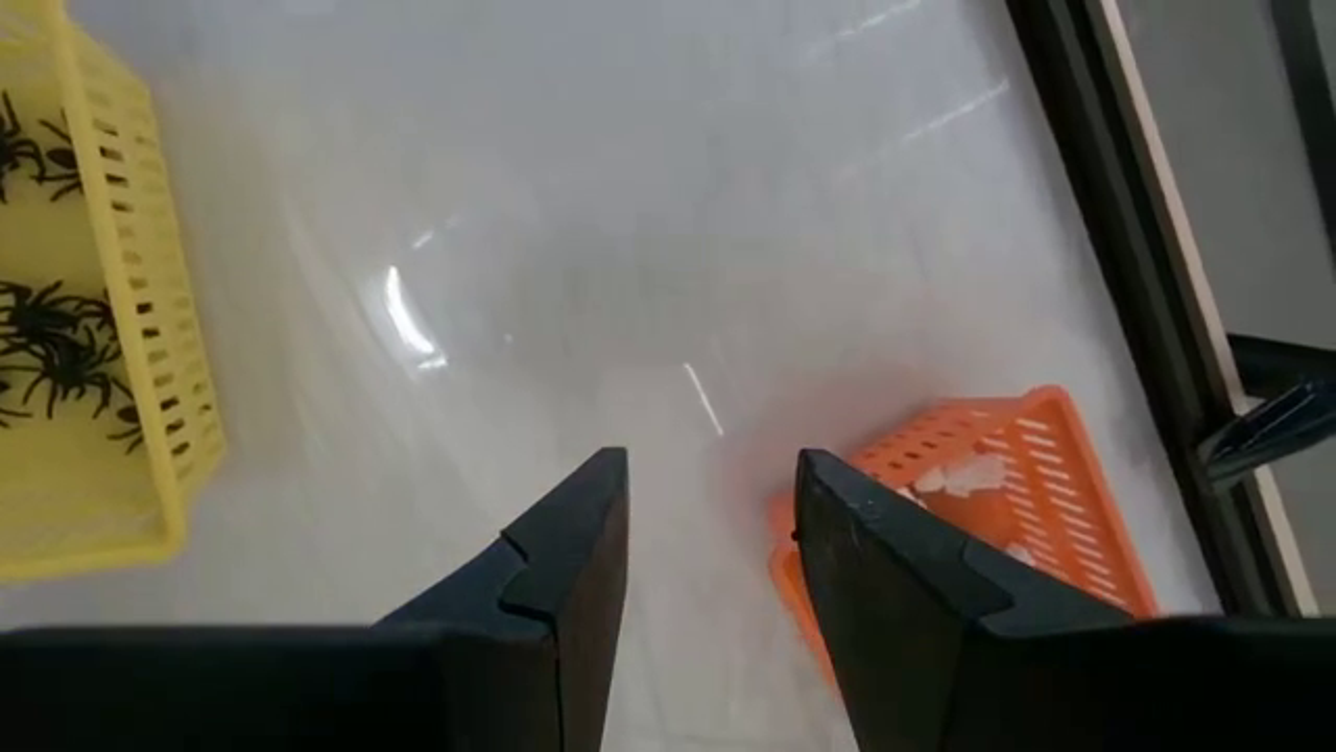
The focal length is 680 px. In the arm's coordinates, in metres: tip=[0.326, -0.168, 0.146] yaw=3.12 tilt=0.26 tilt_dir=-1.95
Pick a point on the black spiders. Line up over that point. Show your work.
Black spiders: at (61, 366)
Where the gripper would land: (656, 377)
Error right in the image ≈ -0.198 m
Error up in the image ≈ 0.008 m
Image right, in the arm's axes = (cos(yaw), sin(yaw)) = (cos(3.12), sin(3.12)) = (-1.000, 0.022)
Image up, in the arm's axes = (-sin(yaw), cos(yaw)) = (-0.022, -1.000)
Move = error right × image right + error up × image up = -0.198 × (-1.000, 0.022) + 0.008 × (-0.022, -1.000) = (0.198, -0.012) m
New position = tip + move = (0.326, -0.168) + (0.198, -0.012) = (0.524, -0.180) m
Length of the move = √(0.198² + (-0.012)²) = 0.198 m
Lined up before the move (within 0.02 m)? 0.198 ≥ 0.02, so no
